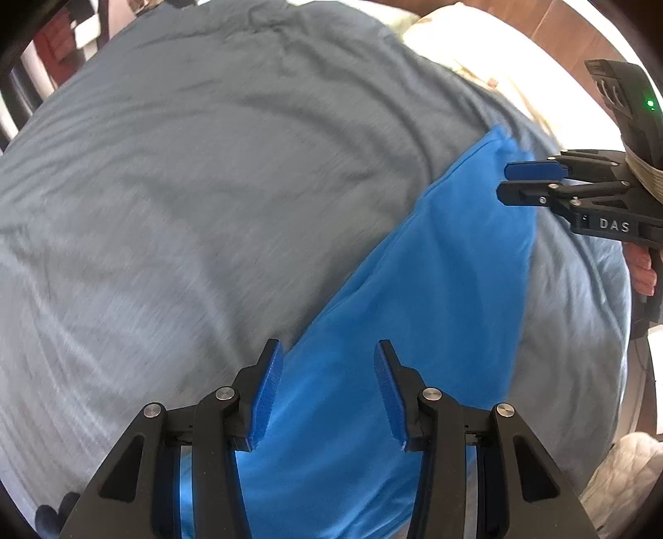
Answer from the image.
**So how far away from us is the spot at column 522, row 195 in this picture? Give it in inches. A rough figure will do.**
Estimated at 5 inches.

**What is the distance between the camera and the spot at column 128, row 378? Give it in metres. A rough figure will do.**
That's 0.15 metres.

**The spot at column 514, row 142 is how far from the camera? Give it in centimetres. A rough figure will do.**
Maybe 27 centimetres.

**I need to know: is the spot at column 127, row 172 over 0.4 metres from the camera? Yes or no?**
no

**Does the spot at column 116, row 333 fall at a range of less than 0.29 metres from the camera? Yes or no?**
yes

